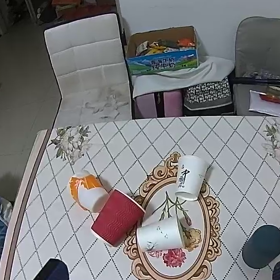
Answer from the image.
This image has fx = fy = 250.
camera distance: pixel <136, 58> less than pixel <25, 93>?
Yes
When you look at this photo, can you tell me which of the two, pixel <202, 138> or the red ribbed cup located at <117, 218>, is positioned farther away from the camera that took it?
pixel <202, 138>
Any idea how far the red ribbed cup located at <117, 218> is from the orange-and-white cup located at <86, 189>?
I get 10.5 centimeters.
